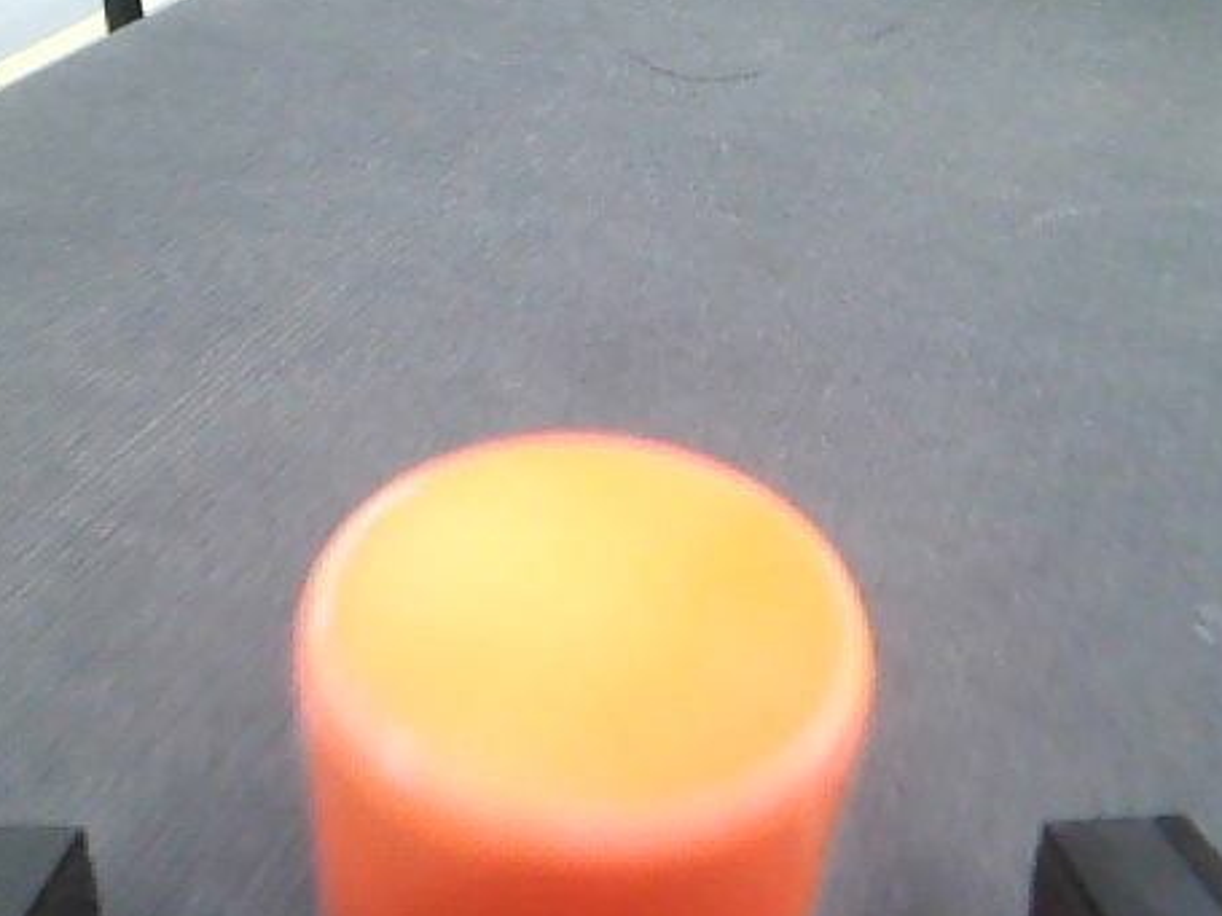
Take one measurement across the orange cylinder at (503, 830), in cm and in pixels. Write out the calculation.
Real span ≈ 3.6 cm
Opposite edges: (315, 830), (831, 830)
Span in the image = 831 - 315 = 516 px
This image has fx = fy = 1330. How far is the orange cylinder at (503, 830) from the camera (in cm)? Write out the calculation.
Distance = focal length × real span / span in the image = 1330 × 3.6 / 516 = 9.3 cm
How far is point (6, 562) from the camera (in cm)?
18.5
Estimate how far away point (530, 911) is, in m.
0.082
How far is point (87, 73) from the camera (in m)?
0.304
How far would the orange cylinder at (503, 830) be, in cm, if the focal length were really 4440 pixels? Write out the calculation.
Distance = focal length × real span / span in the image = 4440 × 3.6 / 516 = 31.0 cm
